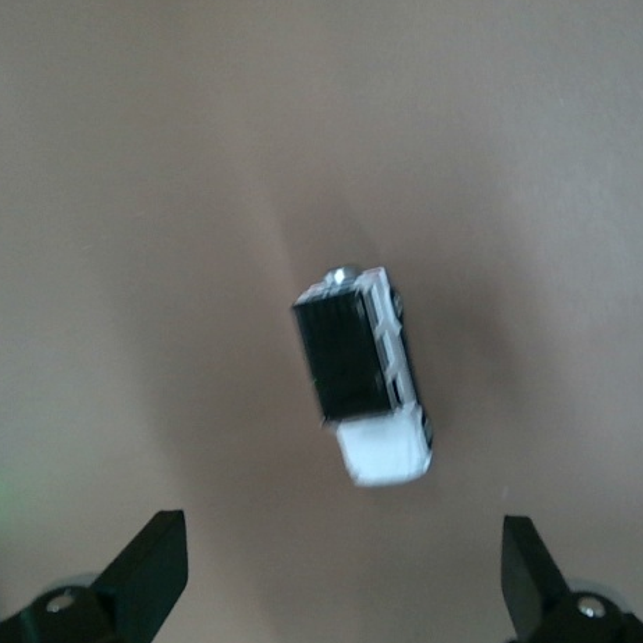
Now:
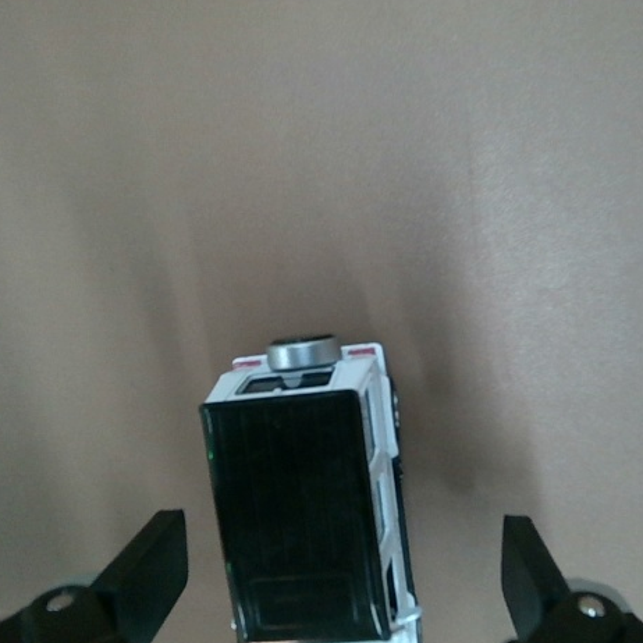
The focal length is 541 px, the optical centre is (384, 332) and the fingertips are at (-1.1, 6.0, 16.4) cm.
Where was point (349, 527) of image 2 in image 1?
[366, 354]
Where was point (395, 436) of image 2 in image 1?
[397, 316]
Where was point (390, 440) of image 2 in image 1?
[390, 317]
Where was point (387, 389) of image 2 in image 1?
[390, 291]
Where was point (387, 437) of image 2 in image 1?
[388, 315]
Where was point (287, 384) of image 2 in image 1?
[332, 290]
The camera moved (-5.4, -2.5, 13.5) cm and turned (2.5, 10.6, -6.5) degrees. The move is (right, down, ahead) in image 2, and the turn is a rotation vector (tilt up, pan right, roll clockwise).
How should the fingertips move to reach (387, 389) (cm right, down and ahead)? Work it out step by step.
In image 1: (390, 291)
Lens distortion: small
Without the rotation = (390, 291) rotated by (-2.5, -10.6, 6.5) degrees = (293, 309)
Parallax in x = 293 - 387 = -94 px
Pixels from centre = 293 - 384 = -91 px
Depth = (focal length * move right - pixels from centre * move ahead) / parallax = (541 * (-5.4) - (-91) * 13.5) / (-94) = (-2921.4 - (-1228.5)) / (-94) = -1692.9 / (-94) = 18.0 cm
Right of the camera = (x - centre x) * depth / focal length = (387 - 384) * 18.0 / 541 = 0.1 cm
Down from the camera = (y - centre y) * depth / focal length = (389 - 332) * 18.0 / 541 = 1.9 cm
Offset = (right, down, depth) - fingertips = (0.1, 1.9, 18.0) - (-1.1, 6.0, 16.4) = (1.2, -4.1, 1.6) cm
Would closing now pinch that exact spot? no
